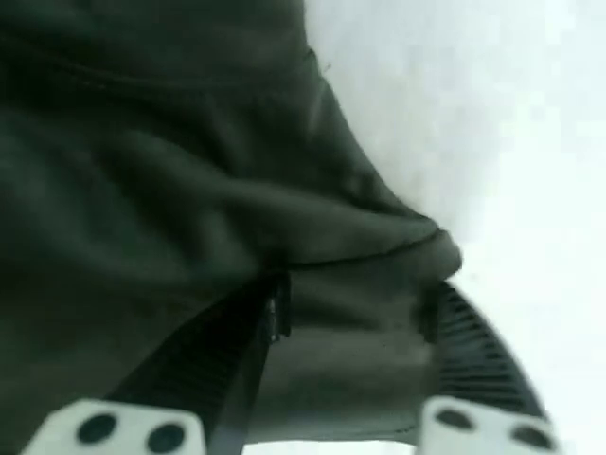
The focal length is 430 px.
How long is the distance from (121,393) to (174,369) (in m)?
0.011

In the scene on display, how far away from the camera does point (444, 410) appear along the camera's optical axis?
0.077 m

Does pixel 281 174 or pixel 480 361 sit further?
pixel 281 174

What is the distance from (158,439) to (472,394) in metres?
0.058

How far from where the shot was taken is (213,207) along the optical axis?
5.04 inches

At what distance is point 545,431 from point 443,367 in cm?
2.3

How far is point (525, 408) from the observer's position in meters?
0.080

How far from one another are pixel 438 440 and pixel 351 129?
86 mm

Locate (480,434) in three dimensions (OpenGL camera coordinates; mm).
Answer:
(28, -34, -71)

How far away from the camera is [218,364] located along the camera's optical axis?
0.305 ft

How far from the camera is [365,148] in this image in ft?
0.426

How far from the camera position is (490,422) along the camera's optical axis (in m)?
0.074

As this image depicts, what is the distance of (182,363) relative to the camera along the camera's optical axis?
0.092m

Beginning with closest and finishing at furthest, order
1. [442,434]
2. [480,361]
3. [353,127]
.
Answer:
[442,434] → [480,361] → [353,127]

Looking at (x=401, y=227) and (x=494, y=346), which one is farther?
(x=401, y=227)

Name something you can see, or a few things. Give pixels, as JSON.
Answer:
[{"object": "black shirt", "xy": [170, 189]}]

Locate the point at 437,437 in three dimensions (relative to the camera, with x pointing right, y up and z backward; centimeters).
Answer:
(2.1, -3.5, -7.1)

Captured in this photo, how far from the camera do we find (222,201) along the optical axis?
12.8cm
